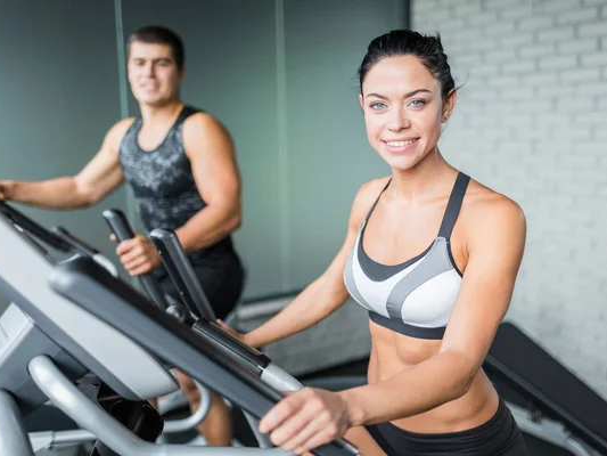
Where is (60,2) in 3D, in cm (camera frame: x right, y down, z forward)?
(-95, -88, 236)

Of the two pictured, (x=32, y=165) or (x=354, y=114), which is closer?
(x=32, y=165)

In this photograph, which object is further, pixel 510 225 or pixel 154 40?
pixel 154 40

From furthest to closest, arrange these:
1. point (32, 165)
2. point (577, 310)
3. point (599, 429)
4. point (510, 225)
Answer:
point (577, 310), point (32, 165), point (599, 429), point (510, 225)

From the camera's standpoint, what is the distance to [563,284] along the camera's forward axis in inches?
115

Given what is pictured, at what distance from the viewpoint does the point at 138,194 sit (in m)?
2.09

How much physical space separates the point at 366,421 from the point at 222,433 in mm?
1421

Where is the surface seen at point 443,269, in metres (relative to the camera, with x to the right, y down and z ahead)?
(0.26, 0.08, 1.08)

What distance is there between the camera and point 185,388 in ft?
6.67

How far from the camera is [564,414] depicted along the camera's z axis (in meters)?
1.95

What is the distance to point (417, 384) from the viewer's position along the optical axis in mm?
829

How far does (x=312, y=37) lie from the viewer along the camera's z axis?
3.02 metres

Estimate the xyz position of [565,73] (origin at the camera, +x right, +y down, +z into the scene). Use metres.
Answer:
(1.23, -0.72, 2.78)

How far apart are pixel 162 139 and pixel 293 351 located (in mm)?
1596

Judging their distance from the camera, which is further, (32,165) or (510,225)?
(32,165)

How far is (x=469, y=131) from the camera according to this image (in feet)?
10.7

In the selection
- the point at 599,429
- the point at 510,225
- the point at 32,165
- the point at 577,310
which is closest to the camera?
the point at 510,225

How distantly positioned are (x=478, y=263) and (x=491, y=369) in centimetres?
125

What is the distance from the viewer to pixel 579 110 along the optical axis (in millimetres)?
2743

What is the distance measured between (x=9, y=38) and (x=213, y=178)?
105 centimetres

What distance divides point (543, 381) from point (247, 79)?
1.82 metres

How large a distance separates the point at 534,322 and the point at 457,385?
2413 millimetres

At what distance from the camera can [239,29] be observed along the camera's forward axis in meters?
2.78
